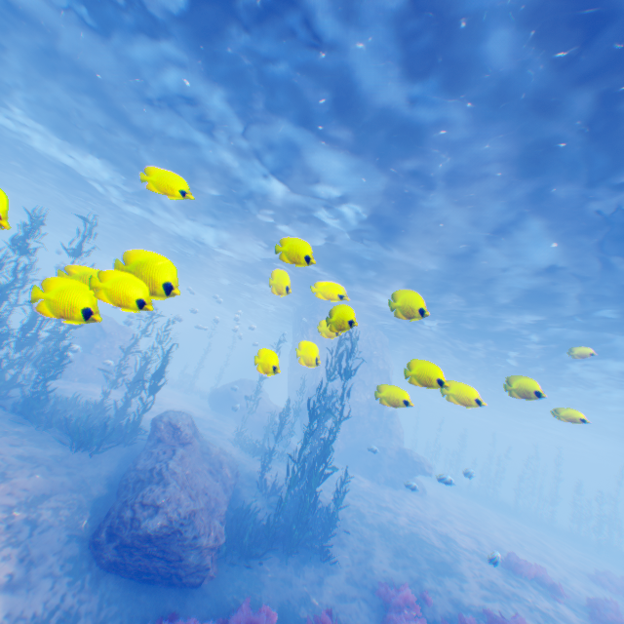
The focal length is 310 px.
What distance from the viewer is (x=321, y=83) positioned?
30.0 feet

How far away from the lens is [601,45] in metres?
6.30

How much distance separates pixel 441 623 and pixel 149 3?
19695mm

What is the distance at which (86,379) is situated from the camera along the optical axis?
2111cm

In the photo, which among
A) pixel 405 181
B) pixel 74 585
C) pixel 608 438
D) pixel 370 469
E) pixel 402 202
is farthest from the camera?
pixel 608 438

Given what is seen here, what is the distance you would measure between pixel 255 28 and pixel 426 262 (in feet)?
39.6

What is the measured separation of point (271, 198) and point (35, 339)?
1187 centimetres

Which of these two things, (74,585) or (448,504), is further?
(448,504)

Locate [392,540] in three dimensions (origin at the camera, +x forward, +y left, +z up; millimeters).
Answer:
(13984, -3605, -10248)

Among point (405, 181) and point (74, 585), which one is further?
point (405, 181)

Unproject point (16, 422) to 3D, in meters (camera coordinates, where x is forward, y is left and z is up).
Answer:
(10.88, 10.32, -3.86)

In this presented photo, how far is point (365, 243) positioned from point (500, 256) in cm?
634

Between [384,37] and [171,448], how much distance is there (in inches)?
543

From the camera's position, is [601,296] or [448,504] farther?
[448,504]

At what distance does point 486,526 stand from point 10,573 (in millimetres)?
26780

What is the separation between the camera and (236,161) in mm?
13961

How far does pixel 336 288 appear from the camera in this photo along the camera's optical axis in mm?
5867

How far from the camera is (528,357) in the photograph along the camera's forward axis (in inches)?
947

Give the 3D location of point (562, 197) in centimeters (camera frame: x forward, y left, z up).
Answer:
(989, -793, 363)

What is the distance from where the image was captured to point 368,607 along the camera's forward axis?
998 centimetres

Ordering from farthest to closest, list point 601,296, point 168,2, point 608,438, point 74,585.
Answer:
point 608,438 > point 601,296 > point 168,2 > point 74,585

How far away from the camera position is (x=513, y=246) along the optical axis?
12.8m

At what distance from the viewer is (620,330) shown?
15.9 m
